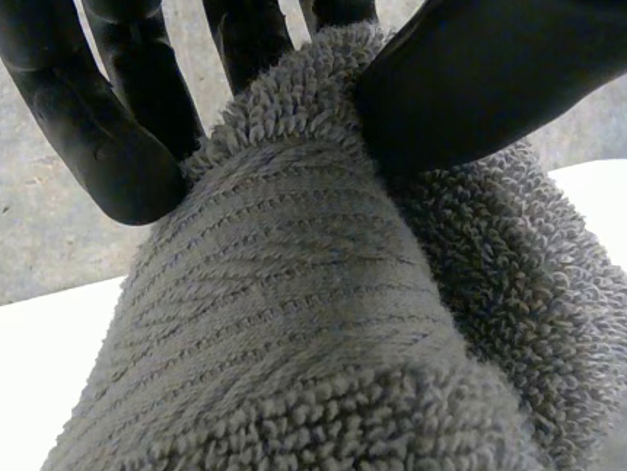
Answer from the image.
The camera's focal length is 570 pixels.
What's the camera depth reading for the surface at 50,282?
620 millimeters
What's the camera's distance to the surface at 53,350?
456 millimeters
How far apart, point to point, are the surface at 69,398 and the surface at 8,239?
297 millimeters
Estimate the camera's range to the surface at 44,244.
612 millimeters
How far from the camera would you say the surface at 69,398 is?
370 millimeters
